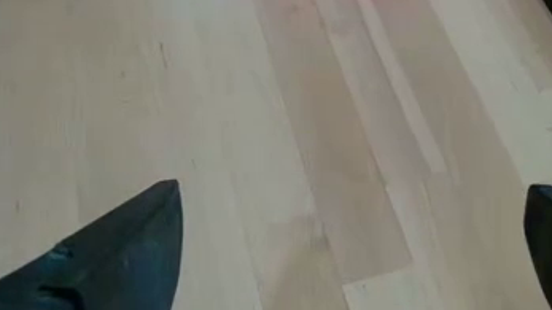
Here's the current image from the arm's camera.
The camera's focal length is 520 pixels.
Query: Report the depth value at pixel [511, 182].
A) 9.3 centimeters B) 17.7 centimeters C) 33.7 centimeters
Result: C
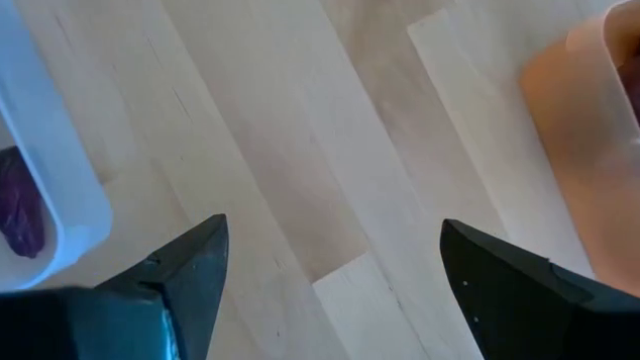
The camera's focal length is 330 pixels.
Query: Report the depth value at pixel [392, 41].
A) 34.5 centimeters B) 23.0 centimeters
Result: B
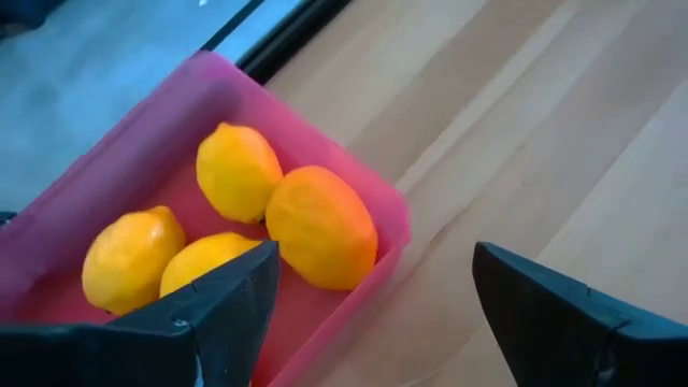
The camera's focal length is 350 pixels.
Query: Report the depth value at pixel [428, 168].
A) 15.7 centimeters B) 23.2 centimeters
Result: B
